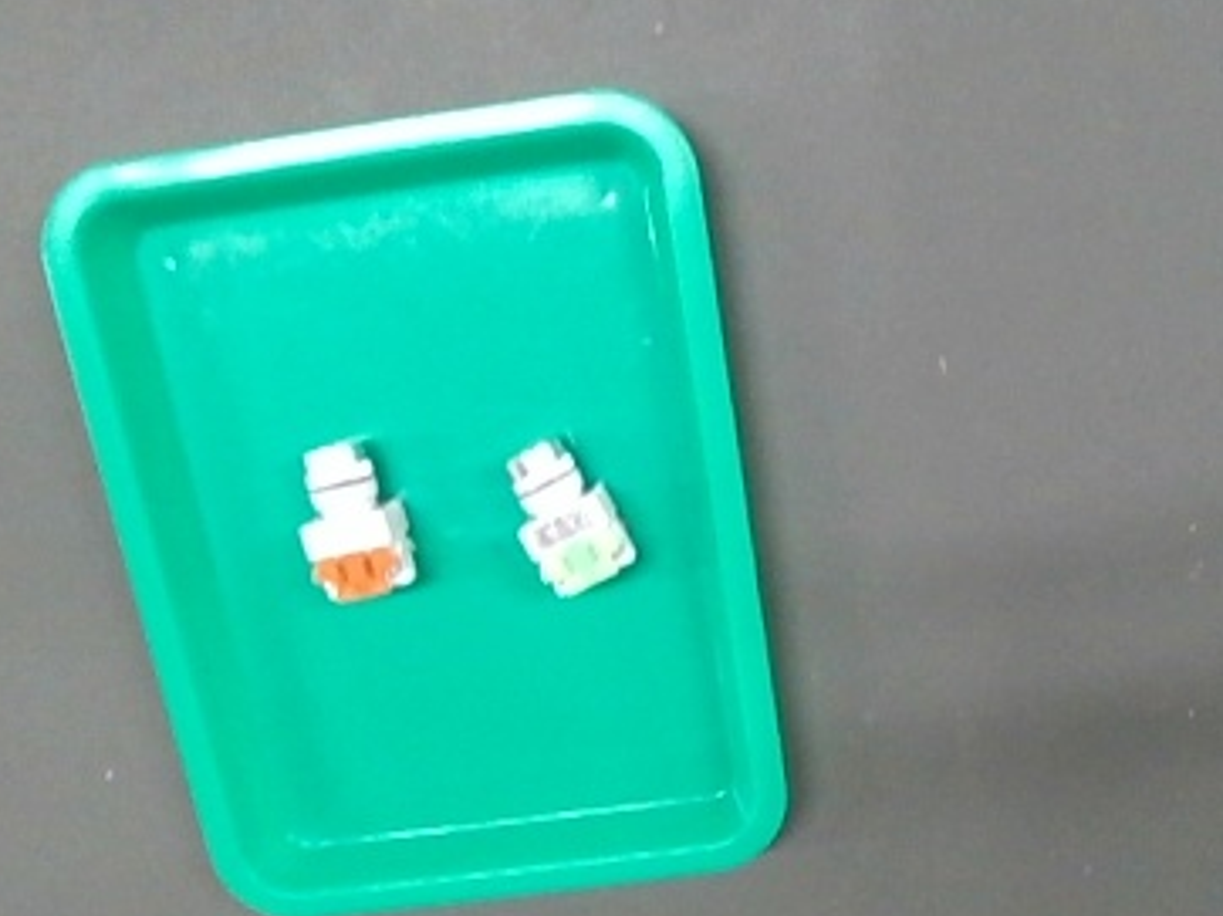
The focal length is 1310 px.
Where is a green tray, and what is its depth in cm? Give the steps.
Pixel: (467, 285)
Edges: (358, 126), (471, 898)
Span in pixels = √((471 − 358)² + (898 − 126)²) = 780 px
True span ≈ 33.2 cm
Depth = focal length × true span ÷ span in pixels = 1310 × 33.2 ÷ 780 = 55.8 cm
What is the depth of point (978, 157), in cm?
53.0
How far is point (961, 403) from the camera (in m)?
0.559
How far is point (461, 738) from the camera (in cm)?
60.4
